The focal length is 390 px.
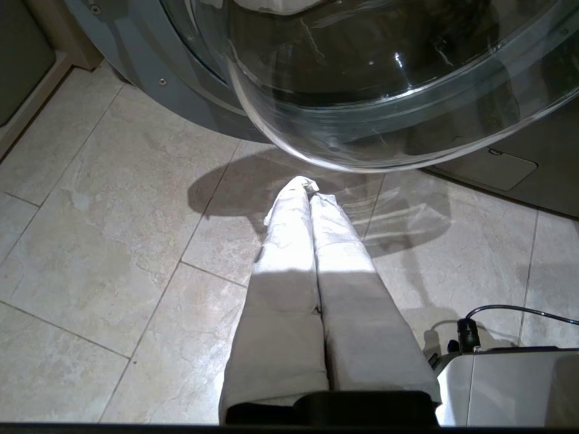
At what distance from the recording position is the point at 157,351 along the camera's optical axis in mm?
720

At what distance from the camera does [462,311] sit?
0.780m

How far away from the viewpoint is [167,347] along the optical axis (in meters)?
0.725

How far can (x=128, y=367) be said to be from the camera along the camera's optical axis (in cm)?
70.7

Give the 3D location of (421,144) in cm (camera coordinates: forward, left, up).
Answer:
(39.7, -13.1, 7.2)

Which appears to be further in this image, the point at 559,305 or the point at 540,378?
the point at 559,305

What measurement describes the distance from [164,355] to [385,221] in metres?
0.521

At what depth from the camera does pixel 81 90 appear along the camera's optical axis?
952mm

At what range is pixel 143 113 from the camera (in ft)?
3.062

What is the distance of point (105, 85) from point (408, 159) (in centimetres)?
85.4

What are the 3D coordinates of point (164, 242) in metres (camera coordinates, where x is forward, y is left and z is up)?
(0.806, 0.261, -0.052)

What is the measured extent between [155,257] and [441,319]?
0.581m

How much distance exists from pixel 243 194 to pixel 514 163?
0.540m

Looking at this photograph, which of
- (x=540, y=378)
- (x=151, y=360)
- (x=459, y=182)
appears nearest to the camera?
(x=540, y=378)

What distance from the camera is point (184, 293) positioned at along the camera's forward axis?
76.6cm

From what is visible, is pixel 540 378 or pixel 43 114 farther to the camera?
pixel 43 114

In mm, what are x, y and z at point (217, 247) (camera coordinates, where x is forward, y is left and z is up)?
(809, 150, -63)

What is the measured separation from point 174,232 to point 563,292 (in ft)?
2.631

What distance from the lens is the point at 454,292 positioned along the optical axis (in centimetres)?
79.5

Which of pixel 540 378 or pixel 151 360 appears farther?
pixel 151 360

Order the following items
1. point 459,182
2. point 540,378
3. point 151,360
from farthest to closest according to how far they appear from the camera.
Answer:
point 459,182, point 151,360, point 540,378

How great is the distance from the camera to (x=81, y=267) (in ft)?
2.548

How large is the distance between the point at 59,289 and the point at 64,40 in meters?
0.576
